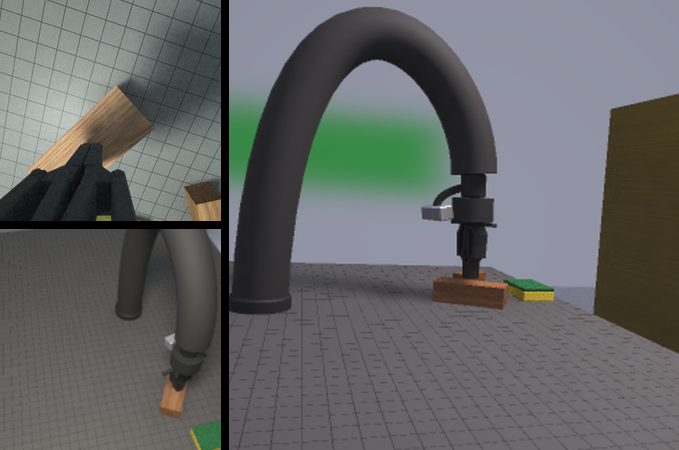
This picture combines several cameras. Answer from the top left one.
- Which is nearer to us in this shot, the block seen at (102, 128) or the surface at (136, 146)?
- The block seen at (102, 128).
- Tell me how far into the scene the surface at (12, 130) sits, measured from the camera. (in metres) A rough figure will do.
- 0.16 m.
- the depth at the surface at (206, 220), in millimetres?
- 130 mm.
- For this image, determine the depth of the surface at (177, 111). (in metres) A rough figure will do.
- 0.14 m.
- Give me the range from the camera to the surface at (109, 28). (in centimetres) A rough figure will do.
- 13 cm.
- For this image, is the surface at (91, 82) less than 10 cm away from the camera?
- Nope.
